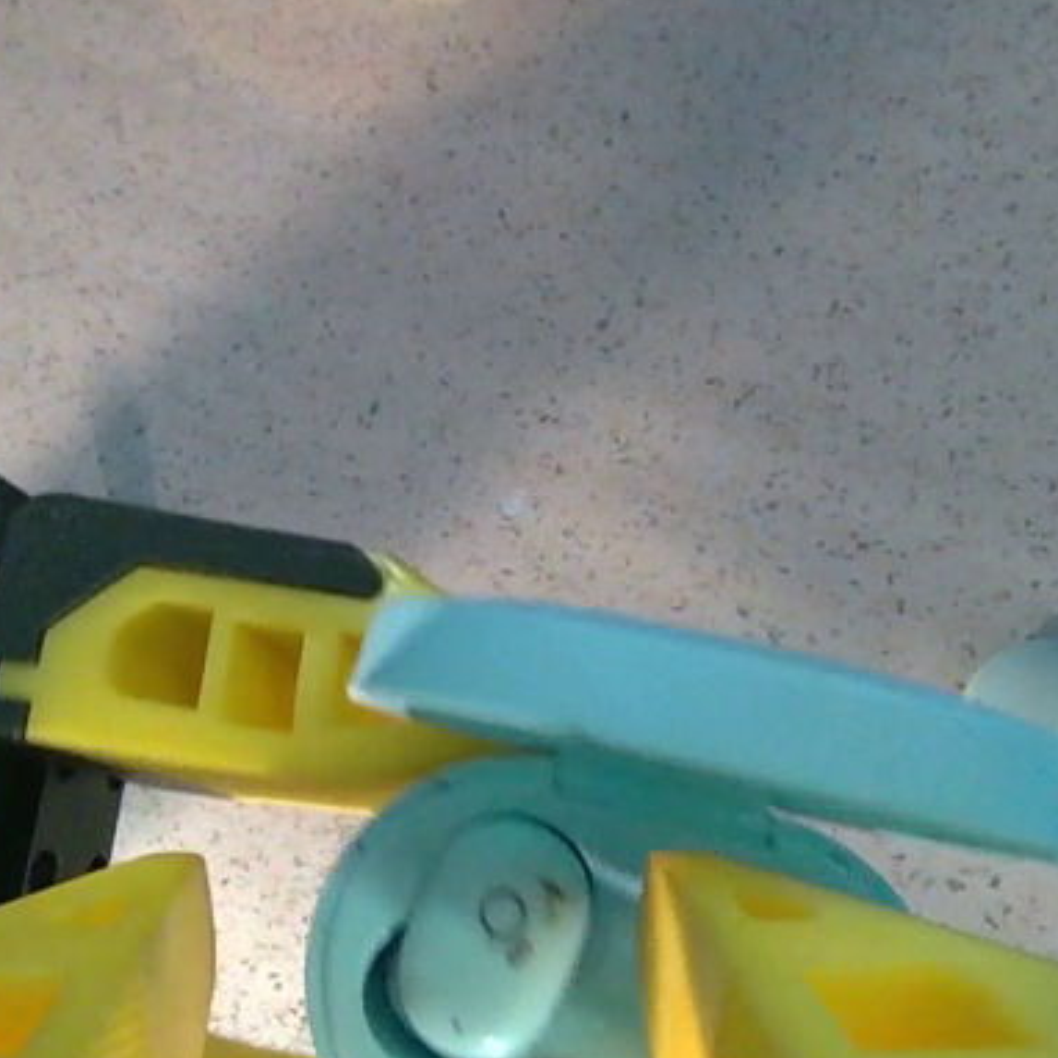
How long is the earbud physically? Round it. 2 cm
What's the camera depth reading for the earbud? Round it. 9 cm
